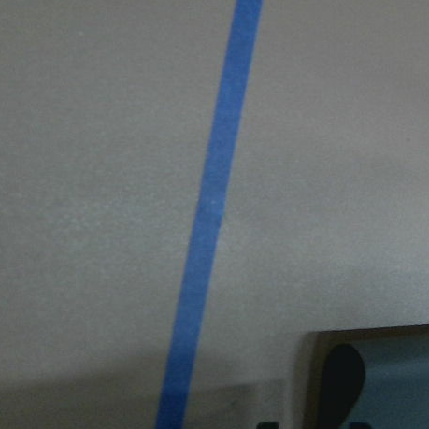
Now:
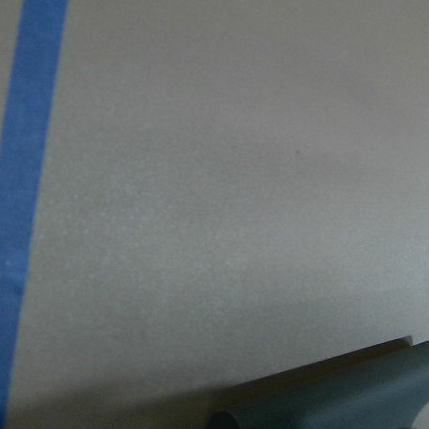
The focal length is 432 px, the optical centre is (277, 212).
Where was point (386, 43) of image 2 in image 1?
out of view
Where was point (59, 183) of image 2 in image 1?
[247, 149]
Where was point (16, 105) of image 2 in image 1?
[228, 89]
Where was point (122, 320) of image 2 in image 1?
[275, 258]
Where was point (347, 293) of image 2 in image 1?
out of view
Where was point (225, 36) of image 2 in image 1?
[361, 43]
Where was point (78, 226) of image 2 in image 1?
[255, 182]
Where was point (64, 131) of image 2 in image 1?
[253, 110]
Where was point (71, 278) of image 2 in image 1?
[247, 221]
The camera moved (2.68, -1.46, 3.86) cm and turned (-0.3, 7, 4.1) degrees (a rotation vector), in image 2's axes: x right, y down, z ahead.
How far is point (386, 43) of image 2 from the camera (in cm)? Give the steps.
Same point in image 1: out of view, so can't triangulate
Depth ≈ 23.7 cm
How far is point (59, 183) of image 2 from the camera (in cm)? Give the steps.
Same point in image 1: (247, 149)
Lens distortion: small
With the camera's turn undone = (247, 149) rotated by (0.3, -7, -4.1) degrees = (189, 150)
Disparity in x = 189 − 59 = 130 px
Pixels from centre = 189 − 277 = -88 px
Depth = (focal length × move right − pixels from centre × move ahead) ÷ disparity = (432 × 2.68 − (-88) × 3.86) ÷ 130 = (1157.76 − (-339.68)) ÷ 130 = 1497.44 ÷ 130 = 11.5 cm
